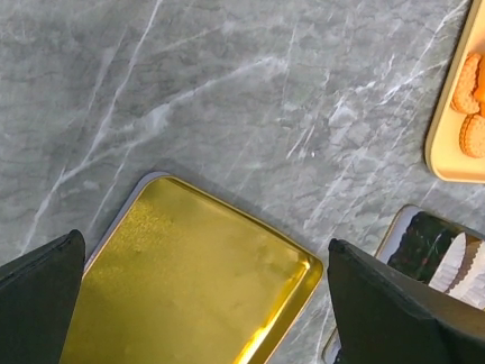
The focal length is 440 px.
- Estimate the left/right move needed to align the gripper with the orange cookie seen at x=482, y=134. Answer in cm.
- Should be 22.7 cm right.
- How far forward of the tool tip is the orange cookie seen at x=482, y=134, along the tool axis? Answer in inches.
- 7.8 in or so.
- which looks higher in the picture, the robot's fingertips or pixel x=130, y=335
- In the picture, the robot's fingertips appear higher than pixel x=130, y=335.
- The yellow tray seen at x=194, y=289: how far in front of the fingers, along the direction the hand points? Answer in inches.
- Roughly 2.6 in ahead of the tips.
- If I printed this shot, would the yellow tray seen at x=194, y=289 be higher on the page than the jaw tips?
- No.
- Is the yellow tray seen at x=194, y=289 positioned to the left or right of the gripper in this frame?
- Left, no doubt.
